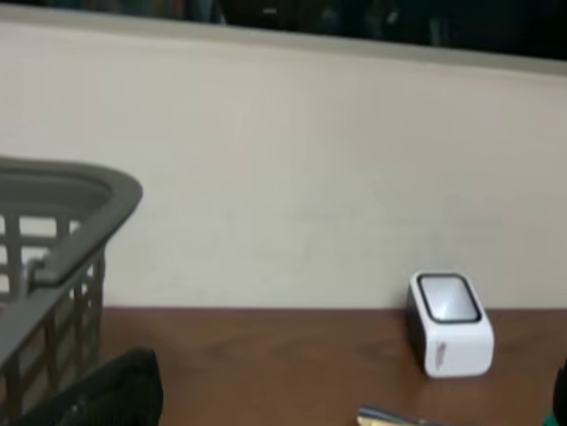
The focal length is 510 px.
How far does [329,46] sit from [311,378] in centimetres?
40.3

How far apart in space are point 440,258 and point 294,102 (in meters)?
0.307

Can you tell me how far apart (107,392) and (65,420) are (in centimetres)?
1.1

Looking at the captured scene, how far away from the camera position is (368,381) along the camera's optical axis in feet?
1.956

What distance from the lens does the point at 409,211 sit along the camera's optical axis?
2.290ft

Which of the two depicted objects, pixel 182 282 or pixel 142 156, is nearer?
pixel 142 156

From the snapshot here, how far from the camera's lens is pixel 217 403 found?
56.3 cm

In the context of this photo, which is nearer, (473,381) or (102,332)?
(473,381)

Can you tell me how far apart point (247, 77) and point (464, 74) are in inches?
10.95

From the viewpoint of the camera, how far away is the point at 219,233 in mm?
703

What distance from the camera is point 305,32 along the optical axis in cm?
65.4

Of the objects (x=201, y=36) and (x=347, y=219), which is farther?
(x=347, y=219)

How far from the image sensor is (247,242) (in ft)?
2.326

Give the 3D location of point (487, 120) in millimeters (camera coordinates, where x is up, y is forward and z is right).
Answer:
(125, 655, 276)

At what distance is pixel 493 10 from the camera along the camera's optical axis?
0.649 m

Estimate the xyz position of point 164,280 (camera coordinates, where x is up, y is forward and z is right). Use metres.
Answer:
(-0.091, 0.726, -0.159)

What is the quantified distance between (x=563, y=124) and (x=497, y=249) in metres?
0.201

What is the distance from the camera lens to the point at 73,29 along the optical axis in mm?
620

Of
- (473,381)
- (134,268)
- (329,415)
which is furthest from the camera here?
(134,268)

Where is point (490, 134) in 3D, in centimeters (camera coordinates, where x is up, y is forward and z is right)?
(10.7, 66.2, 28.3)

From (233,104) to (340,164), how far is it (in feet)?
0.512

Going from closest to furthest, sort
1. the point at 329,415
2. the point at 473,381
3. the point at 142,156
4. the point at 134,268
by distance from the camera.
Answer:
the point at 329,415 → the point at 473,381 → the point at 142,156 → the point at 134,268

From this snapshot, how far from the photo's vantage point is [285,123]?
654mm
